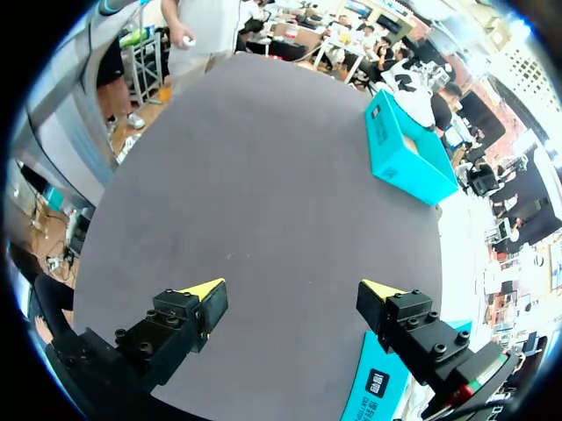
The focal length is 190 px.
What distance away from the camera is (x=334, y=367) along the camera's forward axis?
270 millimetres

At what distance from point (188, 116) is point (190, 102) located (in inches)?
2.92

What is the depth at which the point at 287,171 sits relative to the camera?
1.334 ft

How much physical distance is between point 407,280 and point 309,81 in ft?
2.651

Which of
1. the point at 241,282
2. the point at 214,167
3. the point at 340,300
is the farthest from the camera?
the point at 214,167

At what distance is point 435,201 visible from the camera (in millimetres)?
510

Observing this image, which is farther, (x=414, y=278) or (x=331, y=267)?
(x=414, y=278)

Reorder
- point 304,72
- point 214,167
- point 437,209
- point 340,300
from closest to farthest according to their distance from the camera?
1. point 340,300
2. point 214,167
3. point 304,72
4. point 437,209

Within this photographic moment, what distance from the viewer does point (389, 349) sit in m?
0.062

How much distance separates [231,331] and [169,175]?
32.7 centimetres

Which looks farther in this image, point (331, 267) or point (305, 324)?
point (331, 267)

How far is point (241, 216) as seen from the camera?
33.8 centimetres

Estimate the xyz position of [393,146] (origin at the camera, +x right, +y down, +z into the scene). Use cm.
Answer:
(26.2, -18.0, 40.9)

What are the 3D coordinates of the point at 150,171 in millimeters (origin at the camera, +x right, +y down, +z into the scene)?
(-313, -97, 308)

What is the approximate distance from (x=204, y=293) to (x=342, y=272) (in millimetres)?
314

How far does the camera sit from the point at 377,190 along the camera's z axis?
0.472 meters

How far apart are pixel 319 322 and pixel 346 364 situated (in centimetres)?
12.5

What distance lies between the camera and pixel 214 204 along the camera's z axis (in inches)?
12.97

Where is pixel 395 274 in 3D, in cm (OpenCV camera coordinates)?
(25.1, 14.4, 39.0)

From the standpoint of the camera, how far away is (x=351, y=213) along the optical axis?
41.4 centimetres

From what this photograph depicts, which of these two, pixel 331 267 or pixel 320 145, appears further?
pixel 320 145

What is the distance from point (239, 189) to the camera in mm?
356

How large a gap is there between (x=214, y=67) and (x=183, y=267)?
74.9cm
